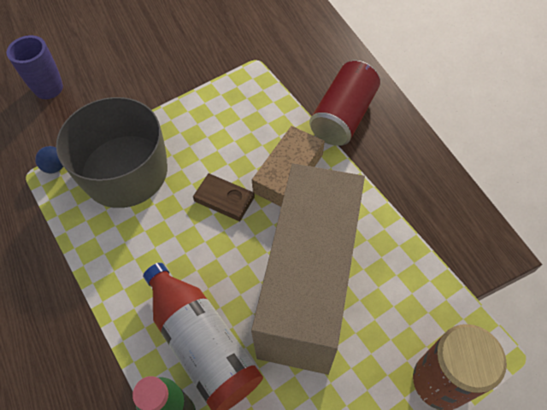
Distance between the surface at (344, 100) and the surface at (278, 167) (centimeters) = 13.8
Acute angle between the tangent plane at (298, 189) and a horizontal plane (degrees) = 0
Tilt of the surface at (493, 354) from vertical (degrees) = 90
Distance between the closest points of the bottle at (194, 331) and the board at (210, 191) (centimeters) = 11.1
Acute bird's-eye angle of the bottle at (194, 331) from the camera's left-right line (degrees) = 53
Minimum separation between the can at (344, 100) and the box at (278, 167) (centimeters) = 1.7
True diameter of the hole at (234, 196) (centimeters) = 2.2
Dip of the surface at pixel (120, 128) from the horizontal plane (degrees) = 83
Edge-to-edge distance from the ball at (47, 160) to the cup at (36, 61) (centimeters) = 11.6
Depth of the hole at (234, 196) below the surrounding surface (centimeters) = 0.4
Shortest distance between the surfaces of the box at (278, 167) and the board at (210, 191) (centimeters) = 0.5
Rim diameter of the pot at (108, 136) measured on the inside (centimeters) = 13.4
